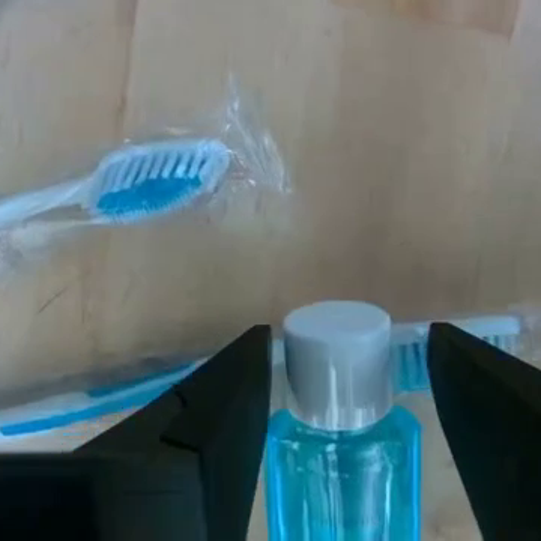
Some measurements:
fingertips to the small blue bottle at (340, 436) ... 2.0 centimeters
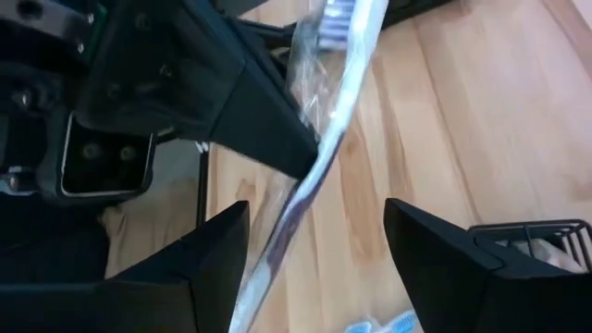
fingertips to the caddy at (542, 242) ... 27.1 centimeters
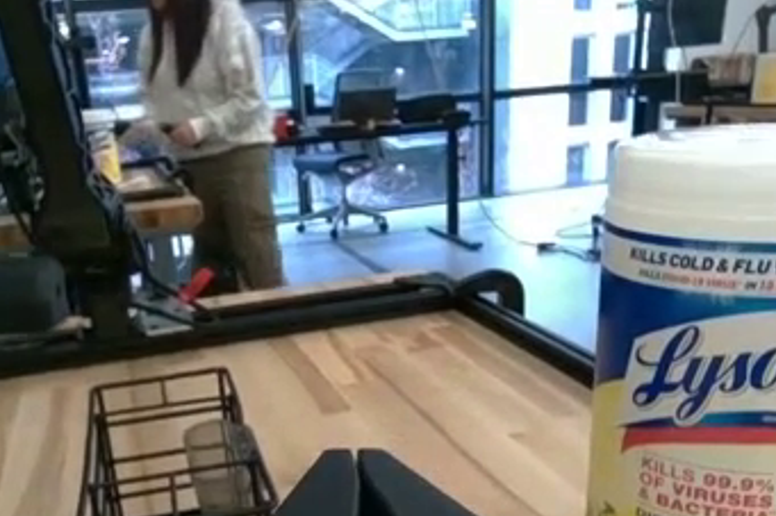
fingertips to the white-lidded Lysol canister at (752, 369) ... 22.6 centimeters
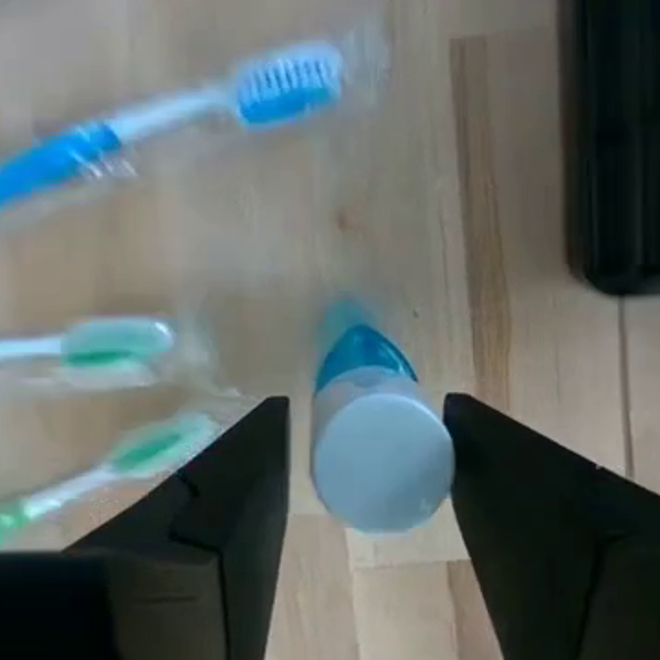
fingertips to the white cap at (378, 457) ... 2.1 centimeters
